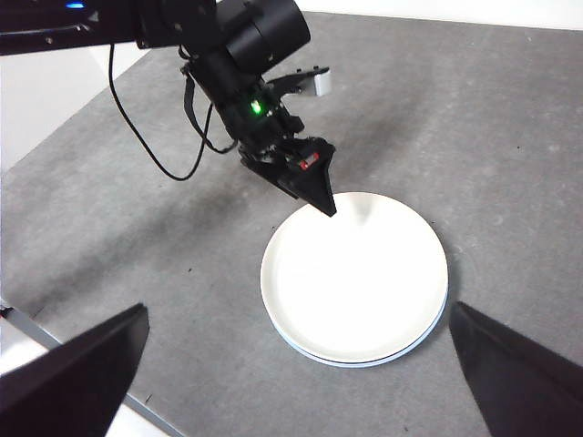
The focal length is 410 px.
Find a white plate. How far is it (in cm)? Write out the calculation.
Position in the image: (355, 279)
Edge pixels: (261, 279), (446, 279)
Size in pixels = 446 − 261 = 185 px
Actual size ≈ 20.2 cm
Depth = focal length × actual size ÷ size in pixels = 410 × 20.2 ÷ 185 = 44.8 cm
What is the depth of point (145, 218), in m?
0.608
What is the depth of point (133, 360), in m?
0.113
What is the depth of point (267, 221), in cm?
55.3
